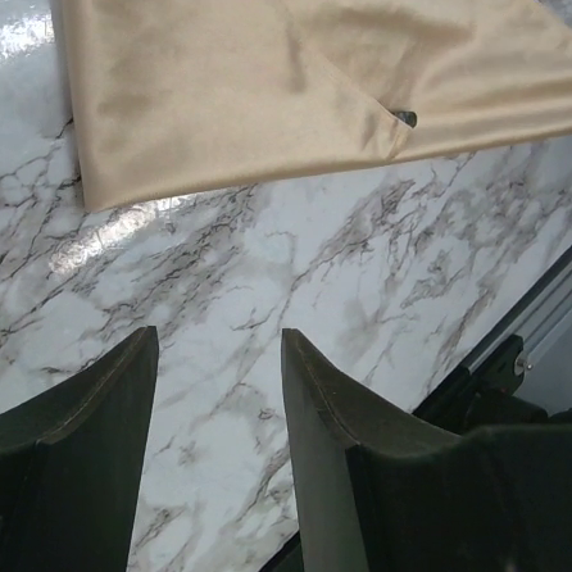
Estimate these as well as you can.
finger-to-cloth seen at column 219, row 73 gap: 16.5 cm
